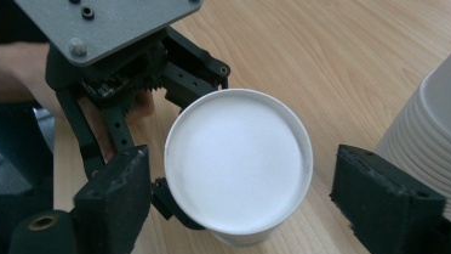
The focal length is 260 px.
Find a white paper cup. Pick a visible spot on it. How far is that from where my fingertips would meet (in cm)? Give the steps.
Where the fingertips would meet: pixel (239, 161), depth ≈ 11.2 cm
White paper cup: pixel (238, 150), depth ≈ 13.5 cm
Ahead = object depth - fingertip depth = 13.5 - 11.2 = 2.3 cm
Right of the fingertips ≈ 0.1 cm
Down from the fingertips ≈ -0.4 cm
Straight-line distance = √(ahead² + right² + down²) = √(2.3² + 0.1² + (-0.4)²) = 2.3 cm
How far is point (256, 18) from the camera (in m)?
0.380
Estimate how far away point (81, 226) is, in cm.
6.7
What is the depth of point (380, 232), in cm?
7.5
